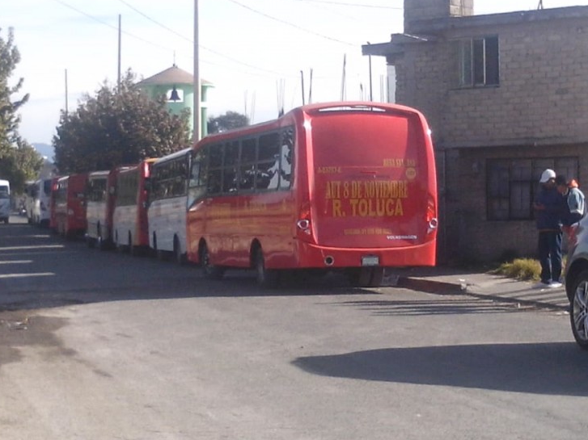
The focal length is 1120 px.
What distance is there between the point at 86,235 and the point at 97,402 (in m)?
32.9

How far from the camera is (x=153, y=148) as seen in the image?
48.2 m

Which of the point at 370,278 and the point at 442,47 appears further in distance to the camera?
the point at 442,47

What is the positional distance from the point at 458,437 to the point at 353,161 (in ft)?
35.1

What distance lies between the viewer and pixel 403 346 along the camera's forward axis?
39.1 ft

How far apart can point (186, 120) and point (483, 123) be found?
2811 cm

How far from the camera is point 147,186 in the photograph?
32.4 metres

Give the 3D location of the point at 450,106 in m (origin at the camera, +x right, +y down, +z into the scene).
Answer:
(3.41, -2.49, 24.46)

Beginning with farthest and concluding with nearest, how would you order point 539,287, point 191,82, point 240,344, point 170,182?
point 191,82 → point 170,182 → point 539,287 → point 240,344

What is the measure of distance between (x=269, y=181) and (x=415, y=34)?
7394 millimetres

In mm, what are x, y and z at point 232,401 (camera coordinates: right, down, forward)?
(-499, 1478, 9107)

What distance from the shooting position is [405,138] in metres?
18.4

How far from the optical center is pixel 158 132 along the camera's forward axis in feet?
160

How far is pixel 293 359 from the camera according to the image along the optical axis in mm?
11244

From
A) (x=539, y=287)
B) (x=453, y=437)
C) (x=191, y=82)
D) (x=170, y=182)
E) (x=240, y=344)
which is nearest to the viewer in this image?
(x=453, y=437)

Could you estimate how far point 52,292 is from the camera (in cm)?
1963

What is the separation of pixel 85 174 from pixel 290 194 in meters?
27.3

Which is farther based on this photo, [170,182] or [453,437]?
[170,182]

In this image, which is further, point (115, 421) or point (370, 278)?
point (370, 278)

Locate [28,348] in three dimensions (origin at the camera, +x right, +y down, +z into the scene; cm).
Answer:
(-295, 143, 1248)

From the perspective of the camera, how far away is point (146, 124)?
160 feet

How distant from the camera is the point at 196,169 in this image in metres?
23.8

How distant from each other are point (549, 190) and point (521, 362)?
790 cm
